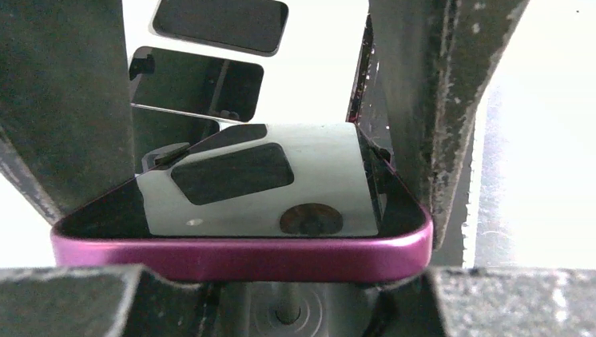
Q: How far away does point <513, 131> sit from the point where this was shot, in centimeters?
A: 35 cm
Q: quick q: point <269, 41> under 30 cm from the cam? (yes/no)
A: no
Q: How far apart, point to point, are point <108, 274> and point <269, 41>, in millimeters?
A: 381 mm
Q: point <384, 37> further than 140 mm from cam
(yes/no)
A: no
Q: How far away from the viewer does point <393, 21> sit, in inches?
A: 3 in
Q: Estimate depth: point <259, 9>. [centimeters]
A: 40 cm
